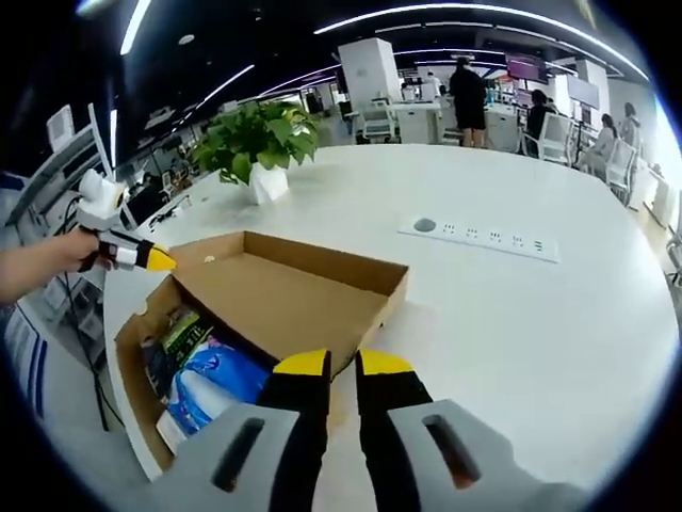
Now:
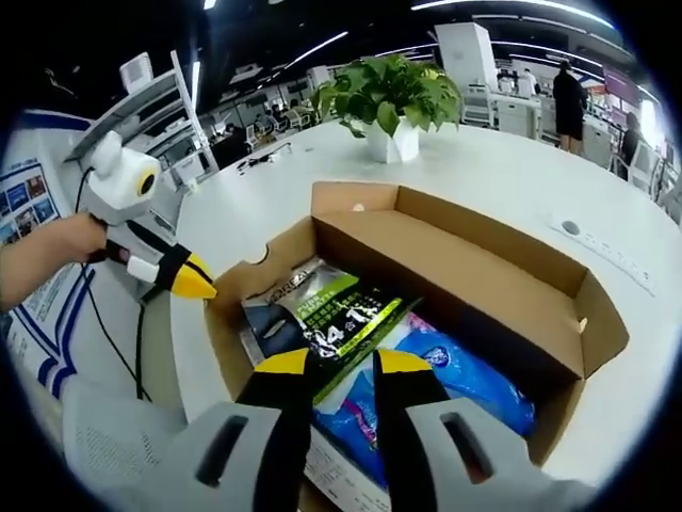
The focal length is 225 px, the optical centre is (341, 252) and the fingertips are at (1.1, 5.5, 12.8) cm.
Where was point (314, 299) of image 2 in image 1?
[174, 334]
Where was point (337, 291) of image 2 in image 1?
[185, 327]
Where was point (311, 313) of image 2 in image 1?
[171, 343]
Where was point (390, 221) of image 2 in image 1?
[230, 266]
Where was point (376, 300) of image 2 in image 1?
[202, 329]
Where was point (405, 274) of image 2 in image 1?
[211, 313]
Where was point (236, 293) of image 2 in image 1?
[135, 338]
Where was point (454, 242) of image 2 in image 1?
[280, 273]
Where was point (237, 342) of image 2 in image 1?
[140, 372]
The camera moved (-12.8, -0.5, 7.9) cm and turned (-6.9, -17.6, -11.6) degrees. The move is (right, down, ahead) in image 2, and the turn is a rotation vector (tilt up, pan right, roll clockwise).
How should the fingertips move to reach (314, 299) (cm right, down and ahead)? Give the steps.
Match in image 1: (174, 334)
Lens distortion: too large to triangulate
Estimated depth: about 20.3 cm
Right of the camera = (x - centre x) * depth / focal length = (314 - 341) * 20.3 / 225 = -2.4 cm
Down from the camera = (y - centre y) * depth / focal length = (299 - 252) * 20.3 / 225 = 4.2 cm
From the fingertips = (right, down, depth) - fingertips = (-2.4, 4.2, 20.3) - (1.1, 5.5, 12.8) = (-3.5, -1.3, 7.5) cm
Would the fingertips close on that exact spot? no
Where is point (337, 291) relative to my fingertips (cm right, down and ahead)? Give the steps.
Match in image 1: (185, 327)
Lens distortion: too large to triangulate
Estimated depth: about 20.4 cm
Right of the camera = (x - centre x) * depth / focal length = (337 - 341) * 20.4 / 225 = -0.4 cm
Down from the camera = (y - centre y) * depth / focal length = (291 - 252) * 20.4 / 225 = 3.5 cm
From the fingertips = (right, down, depth) - fingertips = (-0.4, 3.5, 20.4) - (1.1, 5.5, 12.8) = (-1.5, -2.0, 7.6) cm
Would the fingertips close on that exact spot? no
